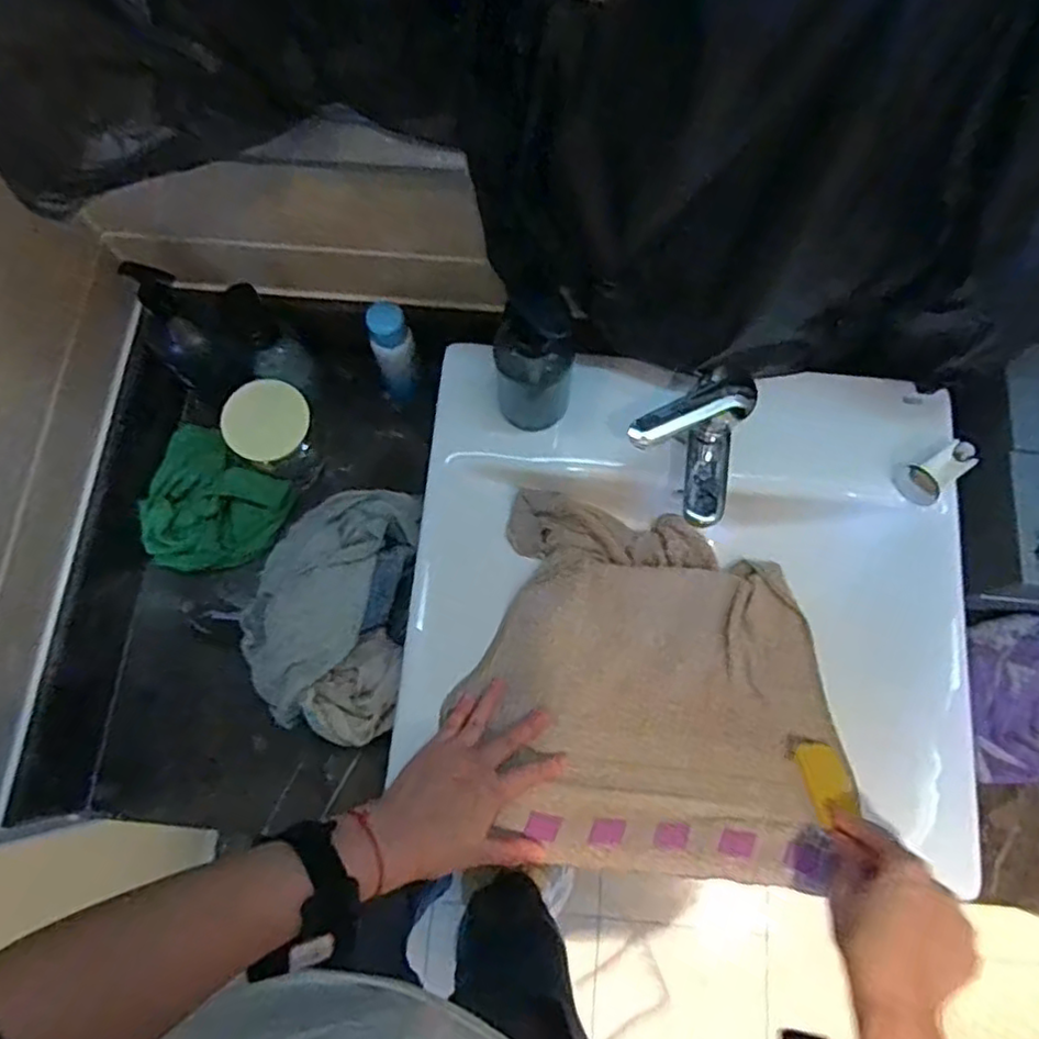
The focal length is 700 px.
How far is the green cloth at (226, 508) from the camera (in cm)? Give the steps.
Endpoints: (219, 430), (153, 562)
True span: about 15.4 cm
Span in pixels = sqrt((219 - 153)^2 + (562 - 430)^2) = 148 px
Depth = focal length * true span / span in pixels = 700 * 15.4 / 148 = 72.8 cm
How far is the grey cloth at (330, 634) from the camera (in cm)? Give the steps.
Endpoints: (367, 489), (333, 744)
True span: about 25.2 cm
Span in pixels = sqrt((367 - 333)^2 + (744 - 489)^2) = 257 px
Depth = focal length * true span / span in pixels = 700 * 25.2 / 257 = 68.6 cm
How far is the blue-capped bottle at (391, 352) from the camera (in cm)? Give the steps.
Endpoints: (377, 301), (409, 398)
True span: about 10.5 cm
Span in pixels = sqrt((409 - 377)^2 + (398 - 301)^2) = 102 px
Depth = focal length * true span / span in pixels = 700 * 10.5 / 102 = 72.1 cm
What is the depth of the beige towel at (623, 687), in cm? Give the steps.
Endpoints: (443, 705), (829, 705)
True span: about 33.9 cm
Span in pixels = 829 - 443 = 386 px
Depth = focal length * true span / span in pixels = 700 * 33.9 / 386 = 61.5 cm
